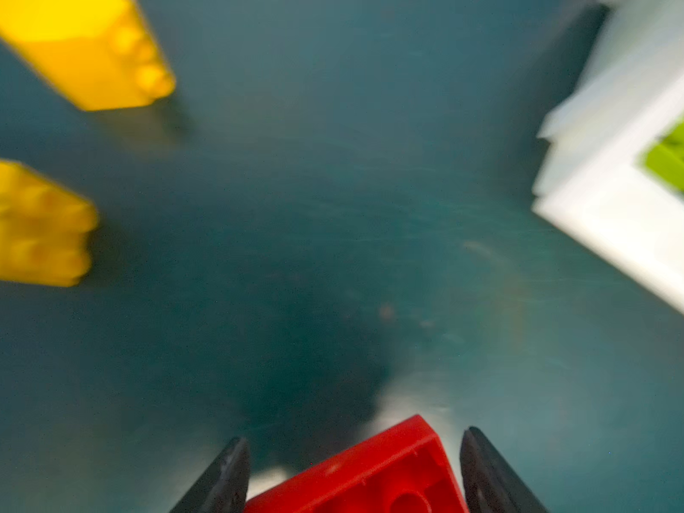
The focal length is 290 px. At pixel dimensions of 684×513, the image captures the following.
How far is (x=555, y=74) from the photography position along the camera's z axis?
0.165 metres

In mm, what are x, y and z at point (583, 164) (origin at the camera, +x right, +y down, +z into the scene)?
(90, -32, 108)

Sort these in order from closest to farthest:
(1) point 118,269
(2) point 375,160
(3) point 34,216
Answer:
(3) point 34,216 < (1) point 118,269 < (2) point 375,160

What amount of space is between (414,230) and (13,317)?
164mm

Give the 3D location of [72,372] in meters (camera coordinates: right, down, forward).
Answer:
(-0.102, 0.041, 0.108)

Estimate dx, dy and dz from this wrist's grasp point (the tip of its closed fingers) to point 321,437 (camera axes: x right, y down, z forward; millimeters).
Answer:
(-10, 14, 28)

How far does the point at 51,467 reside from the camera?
0.102 meters

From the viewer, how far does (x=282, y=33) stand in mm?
142

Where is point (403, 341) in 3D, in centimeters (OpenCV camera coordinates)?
(2.9, 3.7, 12.9)

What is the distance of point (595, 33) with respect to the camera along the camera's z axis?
17.3 centimetres

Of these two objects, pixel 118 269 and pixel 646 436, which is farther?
pixel 646 436

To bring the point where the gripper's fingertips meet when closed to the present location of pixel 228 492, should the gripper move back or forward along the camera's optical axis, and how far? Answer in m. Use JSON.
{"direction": "back", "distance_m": 0.020}

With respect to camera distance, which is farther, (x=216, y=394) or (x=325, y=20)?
(x=325, y=20)

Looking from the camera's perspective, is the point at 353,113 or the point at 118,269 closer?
the point at 118,269

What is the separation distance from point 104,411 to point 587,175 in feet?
0.657

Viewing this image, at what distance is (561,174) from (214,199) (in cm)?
15.0

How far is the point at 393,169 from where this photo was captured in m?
0.141

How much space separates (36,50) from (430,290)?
16.1cm

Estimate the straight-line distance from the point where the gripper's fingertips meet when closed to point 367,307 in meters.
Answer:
0.055

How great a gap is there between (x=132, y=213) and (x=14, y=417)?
0.081 m

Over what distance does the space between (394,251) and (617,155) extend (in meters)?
0.085

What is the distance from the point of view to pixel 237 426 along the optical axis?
0.373 feet

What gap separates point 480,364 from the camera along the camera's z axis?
0.133 metres

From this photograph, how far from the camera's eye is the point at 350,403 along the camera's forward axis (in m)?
0.122

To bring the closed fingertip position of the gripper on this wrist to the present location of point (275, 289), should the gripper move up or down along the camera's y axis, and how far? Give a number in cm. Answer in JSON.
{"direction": "up", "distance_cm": 4.4}

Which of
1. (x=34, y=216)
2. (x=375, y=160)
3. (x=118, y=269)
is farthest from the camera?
(x=375, y=160)

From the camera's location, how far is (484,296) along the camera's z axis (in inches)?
5.46
